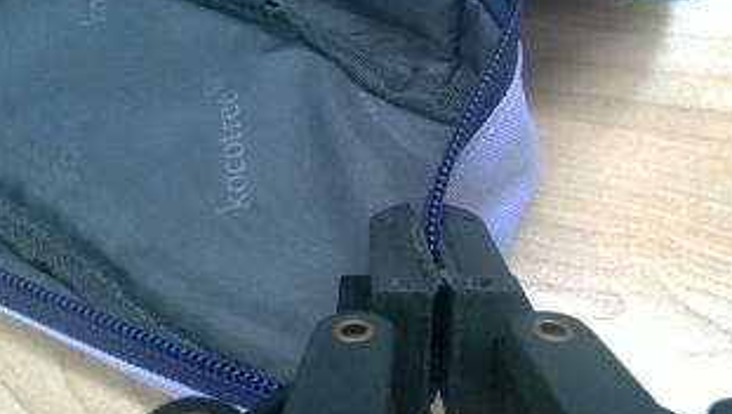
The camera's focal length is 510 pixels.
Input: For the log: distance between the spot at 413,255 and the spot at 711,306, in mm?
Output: Roughly 82mm in a straight line.
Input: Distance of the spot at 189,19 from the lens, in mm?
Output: The depth is 171mm.
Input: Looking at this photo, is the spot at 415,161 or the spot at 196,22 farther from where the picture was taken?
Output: Probably the spot at 196,22.
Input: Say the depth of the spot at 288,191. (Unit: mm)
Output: It's about 126mm away.
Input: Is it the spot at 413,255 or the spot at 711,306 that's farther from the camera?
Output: I'd go with the spot at 711,306.
